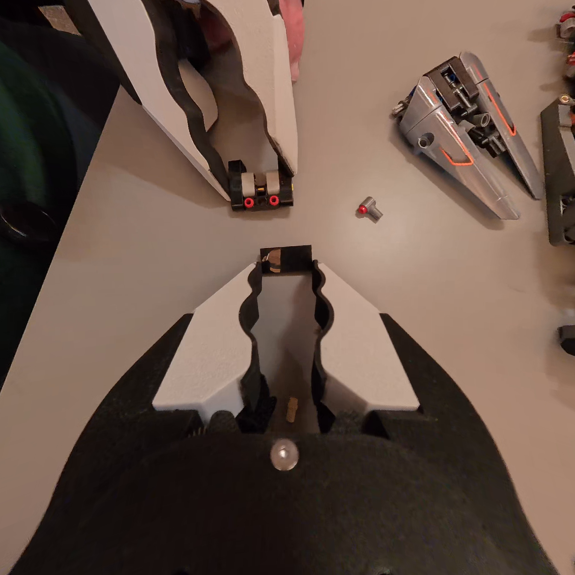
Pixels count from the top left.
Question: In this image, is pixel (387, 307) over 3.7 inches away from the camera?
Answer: yes

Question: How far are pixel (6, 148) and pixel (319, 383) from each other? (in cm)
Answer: 23.5

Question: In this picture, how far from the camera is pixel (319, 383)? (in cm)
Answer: 7.4

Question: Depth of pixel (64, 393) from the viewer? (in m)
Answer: 0.142

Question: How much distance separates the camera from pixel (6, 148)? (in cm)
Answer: 15.3

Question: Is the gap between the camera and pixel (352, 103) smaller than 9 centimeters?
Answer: no

